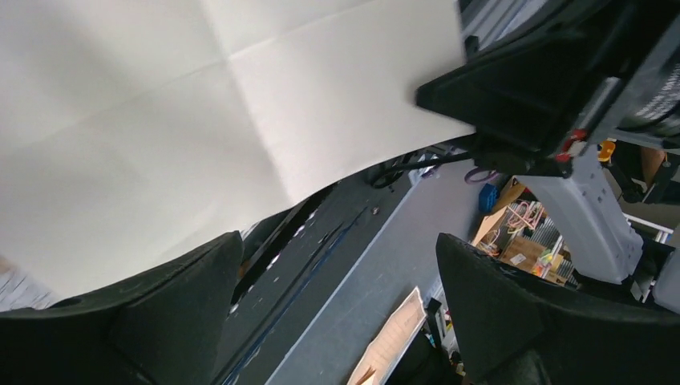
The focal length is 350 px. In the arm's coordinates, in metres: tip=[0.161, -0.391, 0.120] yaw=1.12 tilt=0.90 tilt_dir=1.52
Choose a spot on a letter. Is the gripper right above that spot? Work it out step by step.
Letter: at (200, 120)
Going straight down, the gripper lands at: (203, 164)
Gap right in the image ≈ 0.004 m
Gap up in the image ≈ 0.026 m
Image right, in the arm's axes = (cos(yaw), sin(yaw)) = (cos(1.12), sin(1.12)) = (0.436, 0.900)
Image up, in the arm's axes = (-sin(yaw), cos(yaw)) = (-0.900, 0.436)
Move = gap right * image right + gap up * image up = 0.004 * (0.436, 0.900) + 0.026 * (-0.900, 0.436) = (-0.022, 0.015) m
New position = tip + move = (0.161, -0.391) + (-0.022, 0.015) = (0.139, -0.376) m
Length of the move = sqrt((-0.022)^2 + 0.015^2) = 0.027 m
Lined up (within 0.02 m)? 0.027 >= 0.02, so no
